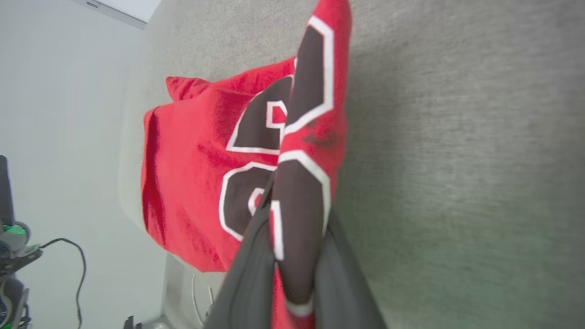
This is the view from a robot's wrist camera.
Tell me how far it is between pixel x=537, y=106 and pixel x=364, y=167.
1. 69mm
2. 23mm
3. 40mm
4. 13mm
1
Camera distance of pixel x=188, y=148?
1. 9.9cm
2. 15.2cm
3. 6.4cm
2
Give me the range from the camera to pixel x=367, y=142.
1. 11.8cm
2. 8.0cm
1
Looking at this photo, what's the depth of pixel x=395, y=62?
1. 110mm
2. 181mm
1
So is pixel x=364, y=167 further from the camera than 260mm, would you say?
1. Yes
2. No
2
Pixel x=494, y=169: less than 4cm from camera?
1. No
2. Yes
1
